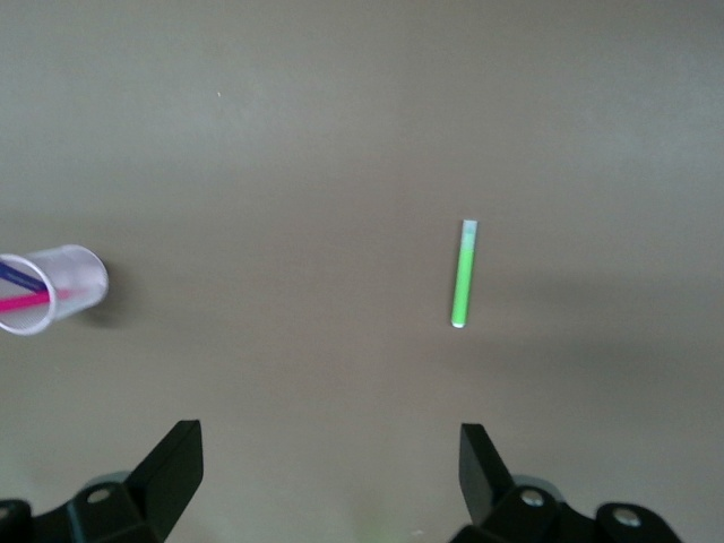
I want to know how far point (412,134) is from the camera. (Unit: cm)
Approx. 50.0 centimeters
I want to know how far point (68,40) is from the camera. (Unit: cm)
Approx. 50.9 centimeters
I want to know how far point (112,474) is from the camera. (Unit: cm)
Approx. 64.3 centimeters
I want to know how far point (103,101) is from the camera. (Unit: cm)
Approx. 52.1 centimeters
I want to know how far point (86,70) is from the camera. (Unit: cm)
Approx. 51.5 centimeters
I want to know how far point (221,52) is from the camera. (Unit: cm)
Approx. 49.8 centimeters
